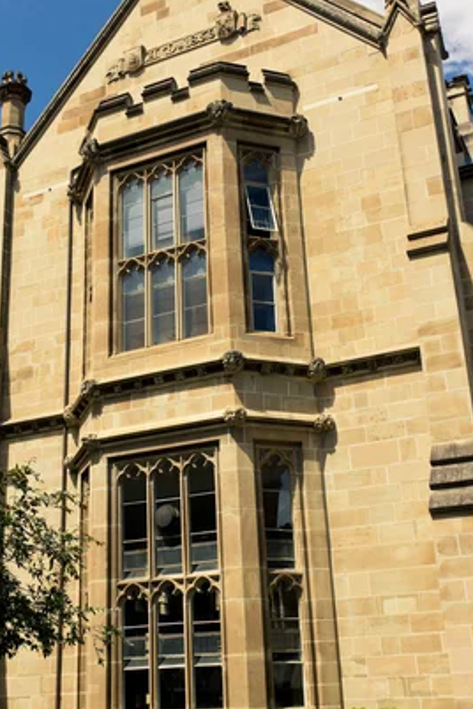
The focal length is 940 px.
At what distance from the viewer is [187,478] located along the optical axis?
44.8 ft

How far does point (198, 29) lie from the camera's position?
17.5m

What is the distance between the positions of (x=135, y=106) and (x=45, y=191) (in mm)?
3113

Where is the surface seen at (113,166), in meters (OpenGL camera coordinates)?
(-2.11, 3.24, -15.98)

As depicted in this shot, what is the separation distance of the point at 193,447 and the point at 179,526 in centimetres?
115

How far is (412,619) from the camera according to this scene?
12.7 meters

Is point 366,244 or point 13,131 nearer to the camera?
point 366,244

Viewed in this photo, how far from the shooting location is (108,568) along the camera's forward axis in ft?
44.7

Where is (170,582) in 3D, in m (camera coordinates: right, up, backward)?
(-0.93, -3.21, -13.26)

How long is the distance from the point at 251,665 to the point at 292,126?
8571 mm

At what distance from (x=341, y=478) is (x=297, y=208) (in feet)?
14.9

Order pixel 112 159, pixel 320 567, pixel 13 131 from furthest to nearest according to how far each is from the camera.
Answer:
1. pixel 13 131
2. pixel 112 159
3. pixel 320 567

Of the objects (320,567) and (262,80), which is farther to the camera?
(262,80)

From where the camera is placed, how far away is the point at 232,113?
15155 millimetres

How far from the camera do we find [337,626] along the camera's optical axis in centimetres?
1308

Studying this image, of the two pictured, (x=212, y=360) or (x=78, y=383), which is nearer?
(x=212, y=360)

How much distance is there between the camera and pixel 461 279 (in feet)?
45.8

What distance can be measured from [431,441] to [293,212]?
465 cm

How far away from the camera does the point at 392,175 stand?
1482 centimetres

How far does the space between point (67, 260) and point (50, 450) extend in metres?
3.60

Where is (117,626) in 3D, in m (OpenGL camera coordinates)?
(-1.69, -3.86, -13.37)

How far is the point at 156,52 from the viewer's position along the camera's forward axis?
17.7m

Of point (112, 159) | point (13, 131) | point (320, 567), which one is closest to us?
point (320, 567)
